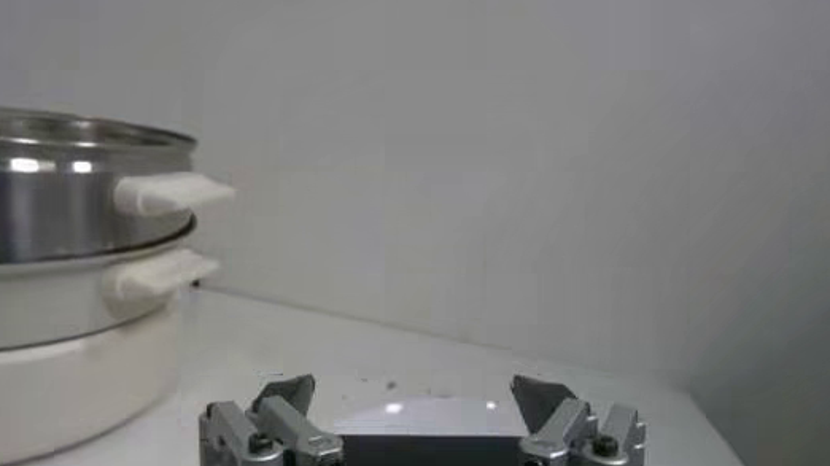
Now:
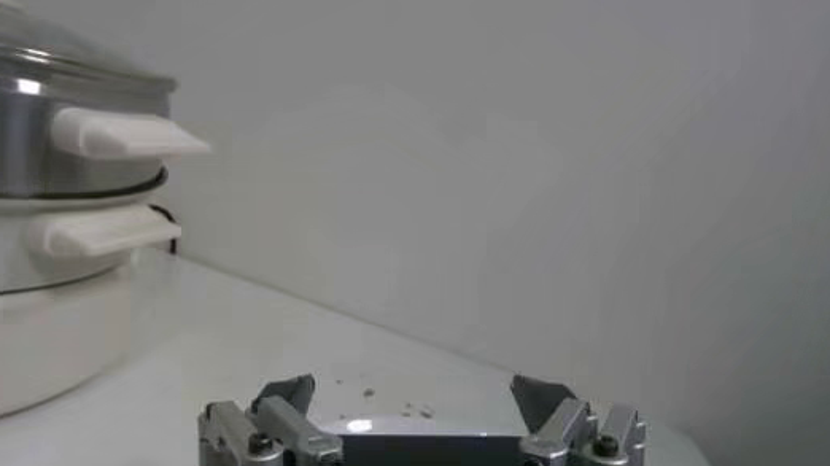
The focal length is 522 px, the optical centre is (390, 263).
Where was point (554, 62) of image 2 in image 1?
[516, 74]
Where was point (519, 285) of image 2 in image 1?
[512, 274]
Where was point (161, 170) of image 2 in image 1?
[191, 216]
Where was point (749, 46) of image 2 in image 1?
[683, 40]
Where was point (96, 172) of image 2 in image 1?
[143, 226]
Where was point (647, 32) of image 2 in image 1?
[593, 38]
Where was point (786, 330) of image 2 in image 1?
[752, 282]
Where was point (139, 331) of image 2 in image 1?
[183, 358]
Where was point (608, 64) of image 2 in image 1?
[563, 70]
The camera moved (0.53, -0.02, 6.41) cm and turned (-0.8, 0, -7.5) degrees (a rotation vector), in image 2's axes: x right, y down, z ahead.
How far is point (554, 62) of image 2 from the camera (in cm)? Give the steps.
Same point in image 1: (516, 74)
Lens distortion: small
Corrected for the turn = (516, 74) rotated by (0.8, 0, 7.5) degrees = (541, 84)
Disparity in y = 84 - 62 = 22 px
Pixels from centre = 84 - 263 = -179 px
Depth = (focal length * move down - pixels from centre * move ahead) / disparity = (522 * (-0.02) - (-179) * 6.41) / 22 = (-10.44 - (-1147.39)) / 22 = 1136.95 / 22 = 51.7 cm
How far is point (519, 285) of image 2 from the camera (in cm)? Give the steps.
Same point in image 1: (512, 274)
Lens distortion: small
Corrected for the turn = (512, 274) rotated by (0.8, 0, 7.5) degrees = (510, 283)
Disparity in x = 510 - 519 = -9 px, too small to triangulate
Depth by eye: about 56.7 cm
